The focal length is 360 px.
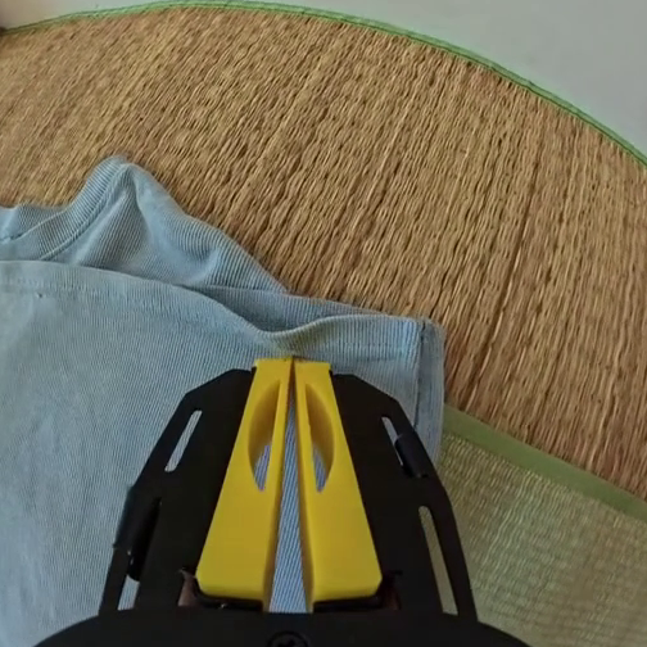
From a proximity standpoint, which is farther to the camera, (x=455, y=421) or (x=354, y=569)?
(x=455, y=421)

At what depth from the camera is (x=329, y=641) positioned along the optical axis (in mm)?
40

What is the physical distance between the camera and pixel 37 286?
20.2 centimetres

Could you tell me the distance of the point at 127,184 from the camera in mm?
213

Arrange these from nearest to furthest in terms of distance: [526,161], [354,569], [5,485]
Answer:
[354,569]
[5,485]
[526,161]

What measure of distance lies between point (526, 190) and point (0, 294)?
0.391 m

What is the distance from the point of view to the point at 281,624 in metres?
0.042

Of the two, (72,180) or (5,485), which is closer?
(5,485)

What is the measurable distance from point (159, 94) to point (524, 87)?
0.302 m

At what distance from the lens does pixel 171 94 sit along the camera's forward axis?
0.248 meters

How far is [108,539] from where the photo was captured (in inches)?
6.55

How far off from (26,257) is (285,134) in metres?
0.209

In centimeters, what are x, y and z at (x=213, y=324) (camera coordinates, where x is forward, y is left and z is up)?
(19.5, 6.1, 0.0)

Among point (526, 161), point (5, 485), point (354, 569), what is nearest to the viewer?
point (354, 569)

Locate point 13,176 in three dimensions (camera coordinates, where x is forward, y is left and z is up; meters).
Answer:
(0.239, 0.276, 0.147)

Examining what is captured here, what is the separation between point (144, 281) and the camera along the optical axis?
0.201m

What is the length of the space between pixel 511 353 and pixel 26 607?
1.244ft

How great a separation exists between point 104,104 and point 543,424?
16.40 inches

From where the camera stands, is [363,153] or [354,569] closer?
[354,569]

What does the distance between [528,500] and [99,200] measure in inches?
13.39

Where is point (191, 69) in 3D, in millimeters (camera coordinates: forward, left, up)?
(252, 104, 218)

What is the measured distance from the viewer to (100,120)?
9.68 inches

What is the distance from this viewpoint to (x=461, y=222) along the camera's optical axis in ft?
0.727
